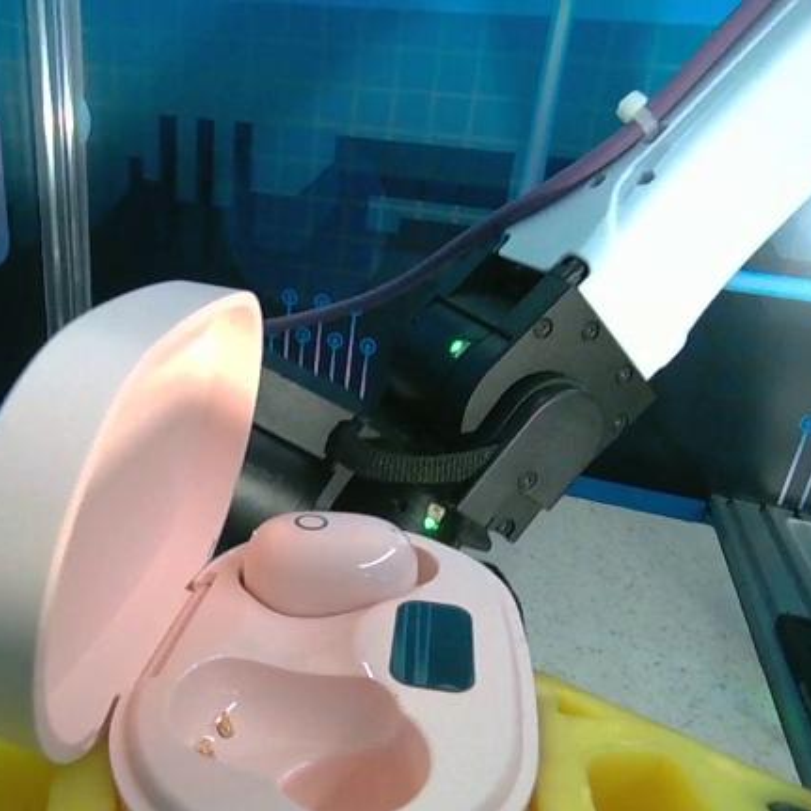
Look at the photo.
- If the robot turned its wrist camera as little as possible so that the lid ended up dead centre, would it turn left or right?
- Left
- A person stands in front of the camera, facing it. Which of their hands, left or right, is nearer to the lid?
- Right
